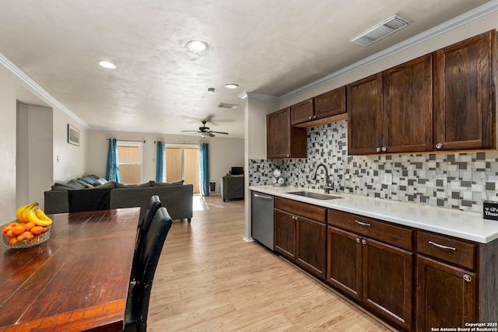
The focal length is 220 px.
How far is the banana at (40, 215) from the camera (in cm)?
127.9
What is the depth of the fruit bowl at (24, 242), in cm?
120.4
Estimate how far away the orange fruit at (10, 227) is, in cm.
117.4
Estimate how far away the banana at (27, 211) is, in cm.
131.9
